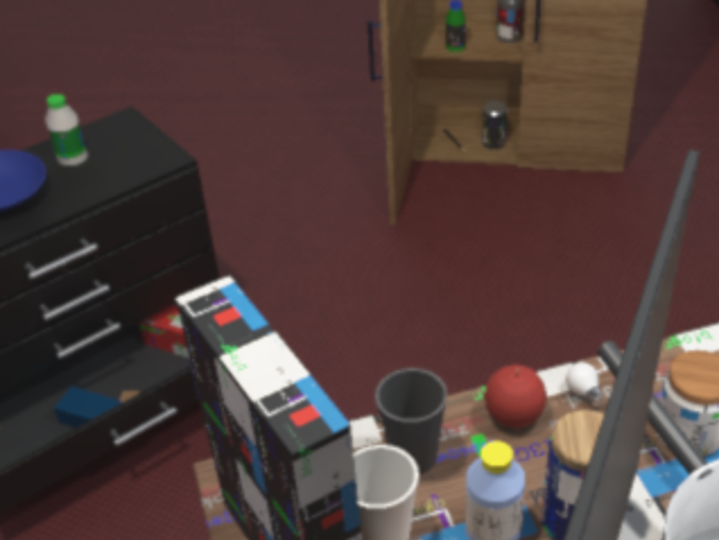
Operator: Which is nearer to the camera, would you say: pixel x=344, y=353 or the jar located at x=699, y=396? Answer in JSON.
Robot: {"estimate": "jar located at x=699, y=396"}
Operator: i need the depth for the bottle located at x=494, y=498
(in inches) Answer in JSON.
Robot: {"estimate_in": 41.1}
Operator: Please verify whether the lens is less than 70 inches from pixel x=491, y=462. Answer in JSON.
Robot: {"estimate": true}
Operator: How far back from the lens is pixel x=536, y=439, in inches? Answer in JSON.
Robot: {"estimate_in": 47.5}
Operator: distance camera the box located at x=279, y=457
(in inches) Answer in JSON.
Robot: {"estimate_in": 34.3}
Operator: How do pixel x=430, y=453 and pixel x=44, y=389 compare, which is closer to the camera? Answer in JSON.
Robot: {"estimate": "pixel x=430, y=453"}
